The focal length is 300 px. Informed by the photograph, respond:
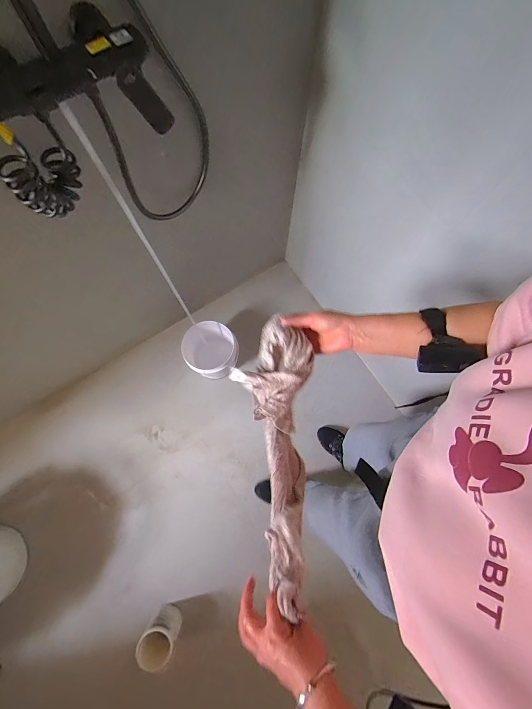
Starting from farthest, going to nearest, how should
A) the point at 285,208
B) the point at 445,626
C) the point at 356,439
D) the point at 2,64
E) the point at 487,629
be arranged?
the point at 285,208, the point at 356,439, the point at 2,64, the point at 445,626, the point at 487,629

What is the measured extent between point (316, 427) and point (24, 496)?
122.7 cm

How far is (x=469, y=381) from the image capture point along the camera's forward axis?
12.01 inches

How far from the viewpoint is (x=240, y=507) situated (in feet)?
4.007

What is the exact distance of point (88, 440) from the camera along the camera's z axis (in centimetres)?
126.3

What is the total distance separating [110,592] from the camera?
3.804 feet

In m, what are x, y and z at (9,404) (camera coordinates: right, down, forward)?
(-0.984, 0.192, 1.165)

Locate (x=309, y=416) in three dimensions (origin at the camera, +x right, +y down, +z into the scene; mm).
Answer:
(192, 274, 1343)

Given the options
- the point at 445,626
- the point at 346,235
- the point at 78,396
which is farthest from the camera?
the point at 78,396

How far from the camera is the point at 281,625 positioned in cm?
38.7

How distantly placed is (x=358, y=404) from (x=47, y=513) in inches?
53.29

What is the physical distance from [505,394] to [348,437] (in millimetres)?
702

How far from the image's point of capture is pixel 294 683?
1.169 ft

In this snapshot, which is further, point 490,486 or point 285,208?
point 285,208

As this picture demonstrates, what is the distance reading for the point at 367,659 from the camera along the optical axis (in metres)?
1.173

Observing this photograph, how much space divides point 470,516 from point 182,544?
4.144ft

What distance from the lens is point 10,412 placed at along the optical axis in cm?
117.2

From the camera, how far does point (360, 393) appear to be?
4.381ft

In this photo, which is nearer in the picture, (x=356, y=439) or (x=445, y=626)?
(x=445, y=626)

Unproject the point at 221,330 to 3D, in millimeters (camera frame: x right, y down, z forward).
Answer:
(-193, -103, 1308)

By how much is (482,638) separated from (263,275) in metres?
1.331

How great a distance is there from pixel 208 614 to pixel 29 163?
145.1 centimetres

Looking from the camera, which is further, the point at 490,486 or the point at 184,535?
the point at 184,535
